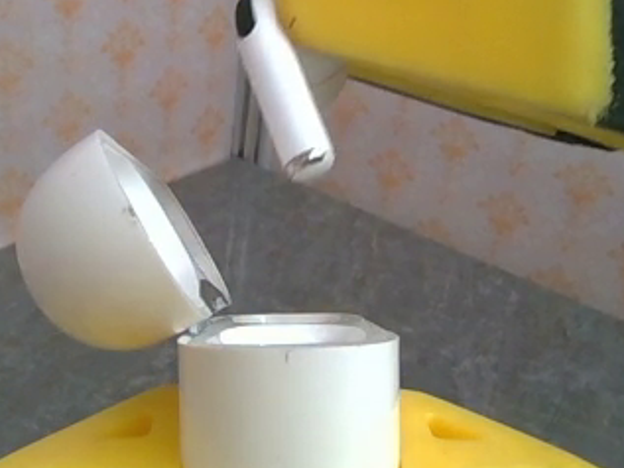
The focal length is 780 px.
Prompt: Which one is less deep in the scene, the white earbud seen at column 284, row 85 or point column 445, row 187?
Response: the white earbud seen at column 284, row 85

Prompt: Tell me the distance from the viewpoint to point column 117, row 445. [cm] A rough figure will do.
Response: 8 cm

Prompt: Has the open charging case seen at column 288, row 461 got more than 15 cm of space between it and the camera?
Response: no

Prompt: point column 459, row 351 or point column 392, row 36 nearer to camera
Response: point column 392, row 36

